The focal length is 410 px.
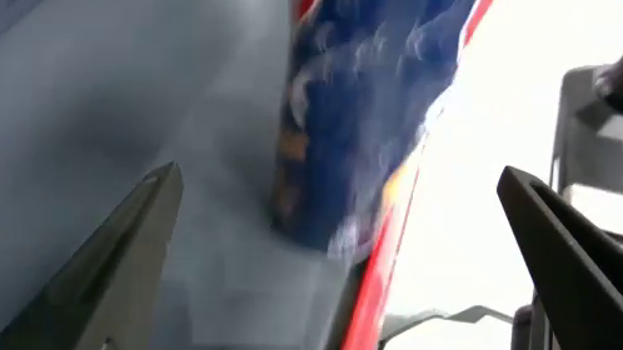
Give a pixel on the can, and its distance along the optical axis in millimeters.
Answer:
(349,114), 146 millimeters

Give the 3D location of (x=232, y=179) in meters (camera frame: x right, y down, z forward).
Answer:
(-0.049, 0.003, 0.250)

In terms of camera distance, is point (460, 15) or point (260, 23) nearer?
point (460, 15)

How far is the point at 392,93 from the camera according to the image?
0.454 feet

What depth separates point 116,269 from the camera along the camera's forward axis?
0.274 ft

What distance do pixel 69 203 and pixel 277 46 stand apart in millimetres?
180

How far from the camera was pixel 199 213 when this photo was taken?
0.776ft

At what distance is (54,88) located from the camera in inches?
10.83

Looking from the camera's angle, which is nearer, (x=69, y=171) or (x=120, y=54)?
(x=69, y=171)

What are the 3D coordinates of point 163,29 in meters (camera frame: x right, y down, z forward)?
(-0.113, -0.110, 0.317)

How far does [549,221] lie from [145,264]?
0.326 ft

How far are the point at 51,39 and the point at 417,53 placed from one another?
285 mm

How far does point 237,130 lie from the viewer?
0.887 ft

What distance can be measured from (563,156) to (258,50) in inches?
14.50

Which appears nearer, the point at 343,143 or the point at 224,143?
the point at 343,143

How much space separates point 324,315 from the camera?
210 millimetres

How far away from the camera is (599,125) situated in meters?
0.478

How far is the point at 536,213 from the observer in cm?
10.5
